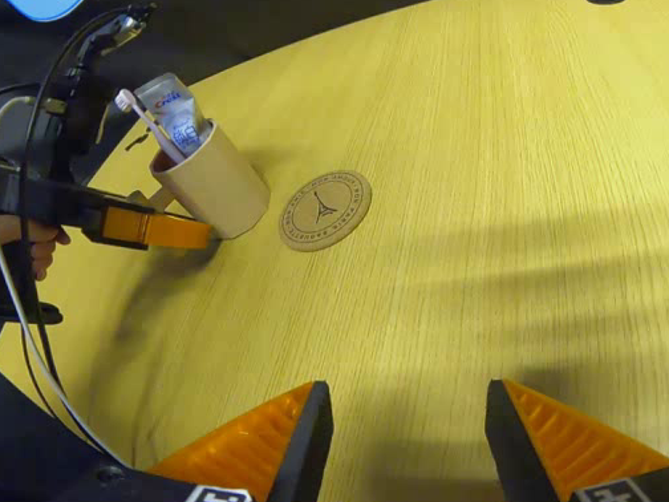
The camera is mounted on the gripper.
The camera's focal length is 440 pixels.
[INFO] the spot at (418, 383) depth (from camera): 0.22 m
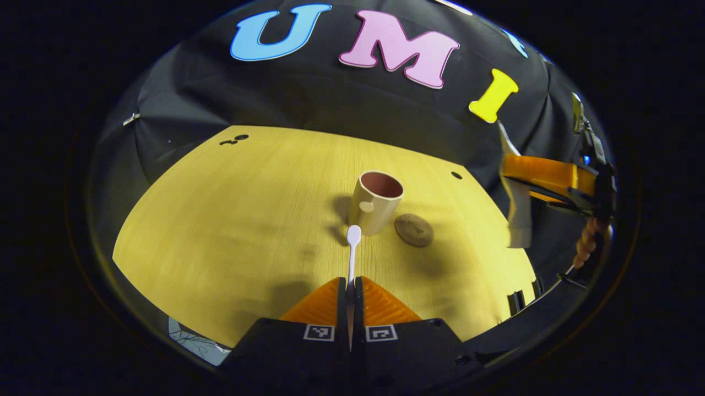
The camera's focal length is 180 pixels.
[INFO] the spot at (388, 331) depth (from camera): 0.06 m
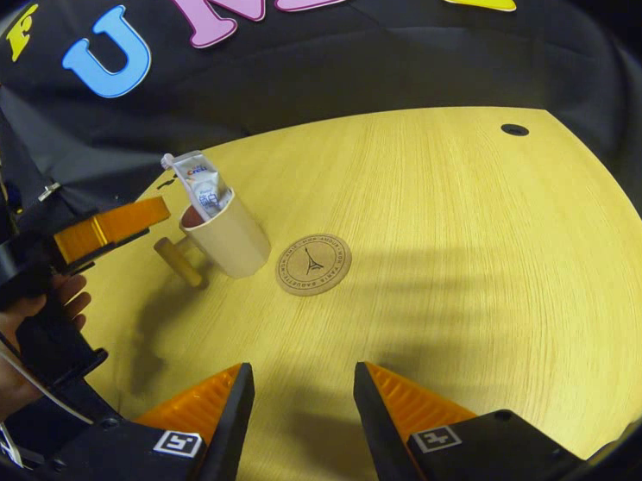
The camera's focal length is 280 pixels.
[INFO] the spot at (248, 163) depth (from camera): 0.58 m
